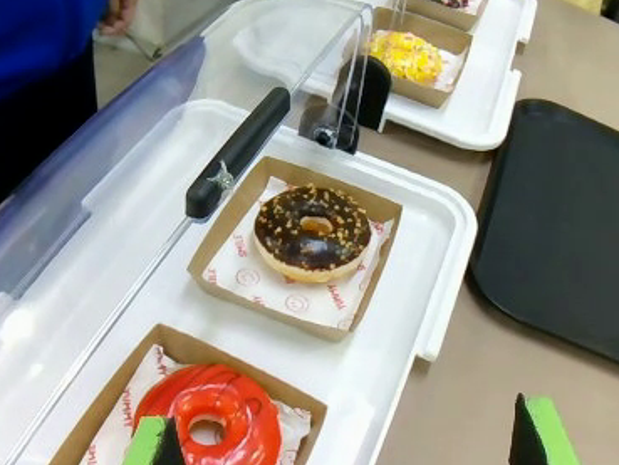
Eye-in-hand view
greater camera distance (the red donut at (x=212, y=428), the surface at (x=329, y=205)): The surface at (x=329, y=205).
greater camera distance (the surface at (x=492, y=326), the surface at (x=540, y=447)): The surface at (x=492, y=326).
greater camera distance (the surface at (x=349, y=269), the surface at (x=341, y=34)): The surface at (x=349, y=269).
greater camera distance (the surface at (x=410, y=118), the surface at (x=274, y=52)): The surface at (x=410, y=118).
Distance (the red donut at (x=212, y=428), the surface at (x=341, y=34)): 27.1cm.
the surface at (x=329, y=205) to the surface at (x=410, y=118) dist: 17.0cm.
range the surface at (x=349, y=269) to the surface at (x=274, y=52): 18.2cm.
